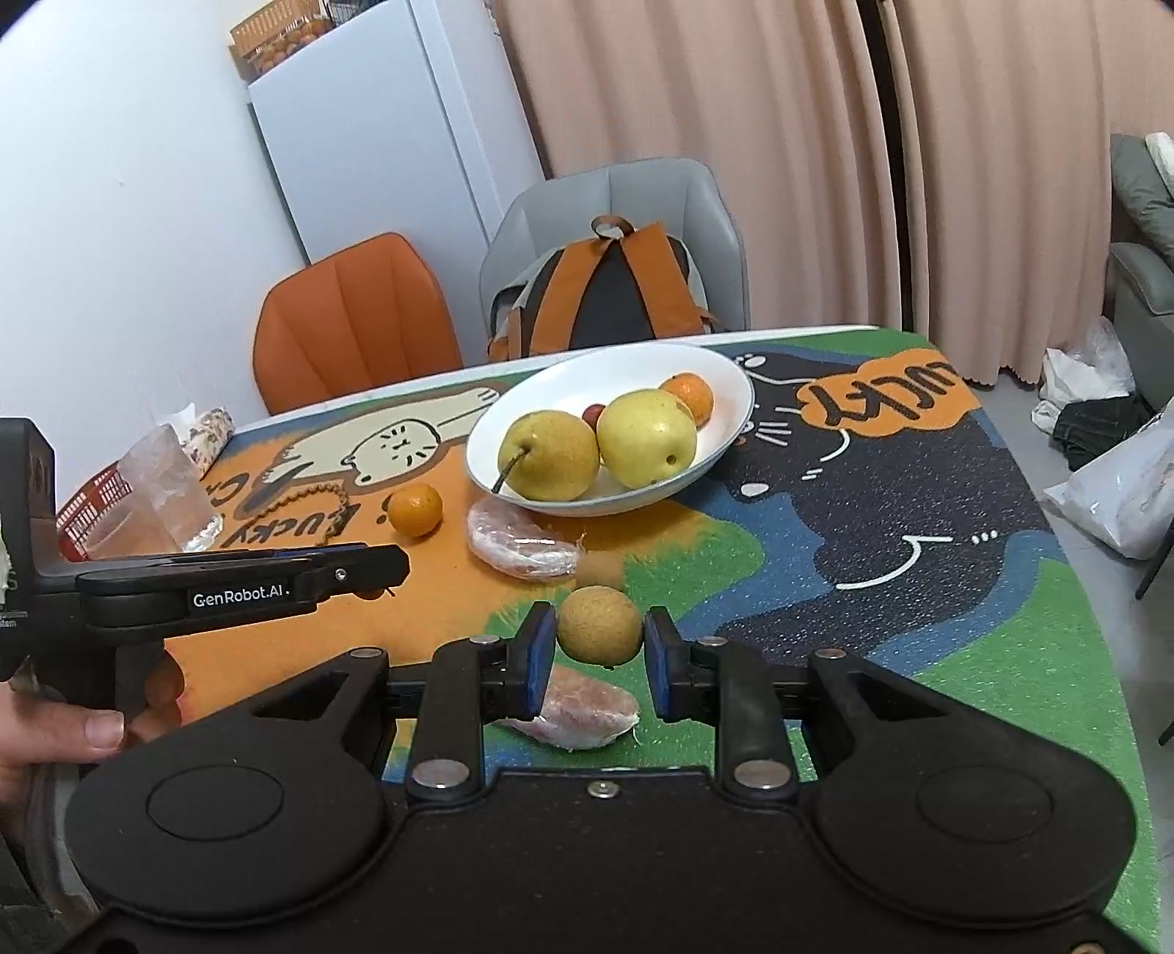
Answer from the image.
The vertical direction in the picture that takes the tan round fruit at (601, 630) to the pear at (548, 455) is up.
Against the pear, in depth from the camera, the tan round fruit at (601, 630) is closer.
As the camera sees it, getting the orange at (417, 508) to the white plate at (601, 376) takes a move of 13.0cm to the right, 10.9cm up and 8.7cm forward.
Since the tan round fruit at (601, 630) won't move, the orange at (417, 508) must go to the right in the image to meet it.
